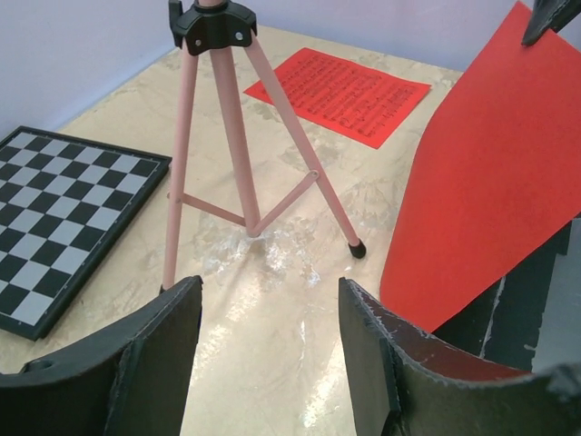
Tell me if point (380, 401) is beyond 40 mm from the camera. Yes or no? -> yes
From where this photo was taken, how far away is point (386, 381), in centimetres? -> Its depth is about 7.7 cm.
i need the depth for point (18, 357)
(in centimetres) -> 44.4 cm from the camera.
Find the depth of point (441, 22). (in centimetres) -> Roughly 75.4 cm from the viewpoint.
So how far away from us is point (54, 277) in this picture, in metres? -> The depth is 0.487 m.
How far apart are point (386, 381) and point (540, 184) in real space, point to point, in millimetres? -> It comes to 228 mm.
